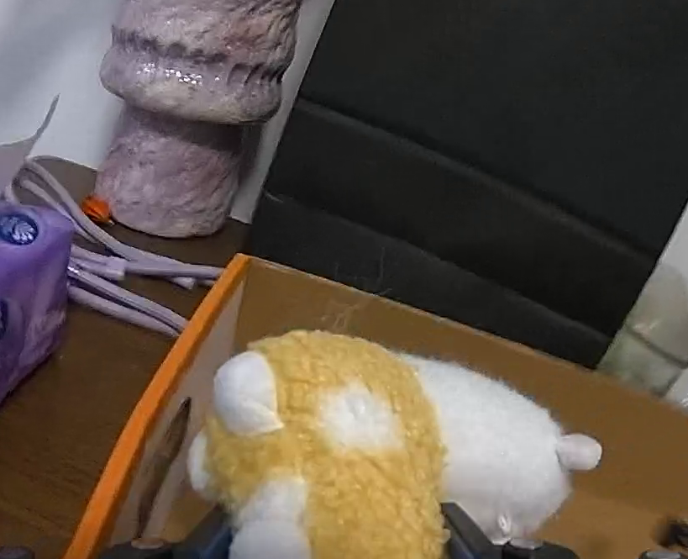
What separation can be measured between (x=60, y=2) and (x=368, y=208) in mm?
371

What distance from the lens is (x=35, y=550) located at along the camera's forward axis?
191 mm

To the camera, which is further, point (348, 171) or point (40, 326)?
point (348, 171)

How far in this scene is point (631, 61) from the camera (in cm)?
34.5

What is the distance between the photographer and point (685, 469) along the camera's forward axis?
0.33 m

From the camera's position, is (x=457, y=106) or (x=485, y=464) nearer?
(x=485, y=464)

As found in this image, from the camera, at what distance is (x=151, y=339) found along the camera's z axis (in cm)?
33.2

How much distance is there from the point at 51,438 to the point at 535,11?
35.4cm

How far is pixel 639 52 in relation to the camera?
0.34 m

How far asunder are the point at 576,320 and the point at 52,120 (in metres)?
0.50

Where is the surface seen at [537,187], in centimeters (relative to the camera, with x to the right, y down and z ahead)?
(12.1, -6.0, 38.2)

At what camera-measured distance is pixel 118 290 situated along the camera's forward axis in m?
0.34

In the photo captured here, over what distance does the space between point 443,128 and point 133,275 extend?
215mm

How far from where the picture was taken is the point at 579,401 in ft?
1.03

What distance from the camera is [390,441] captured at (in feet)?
0.43

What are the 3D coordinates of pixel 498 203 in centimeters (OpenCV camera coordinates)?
(9.8, -5.0, 39.1)

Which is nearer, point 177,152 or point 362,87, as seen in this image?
point 362,87

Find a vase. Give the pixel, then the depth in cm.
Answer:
(204, 76), 39.0 cm

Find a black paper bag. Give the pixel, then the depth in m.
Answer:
(515, 118), 0.372 m
